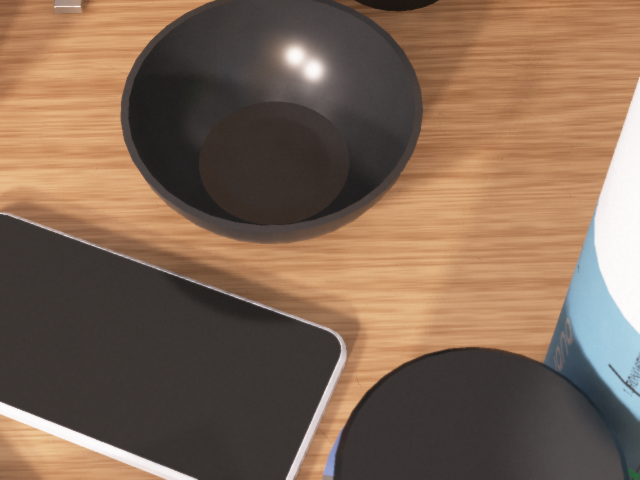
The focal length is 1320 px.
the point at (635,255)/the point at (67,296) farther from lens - the point at (67,296)
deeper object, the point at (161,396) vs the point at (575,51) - the point at (575,51)
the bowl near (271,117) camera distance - 556 mm
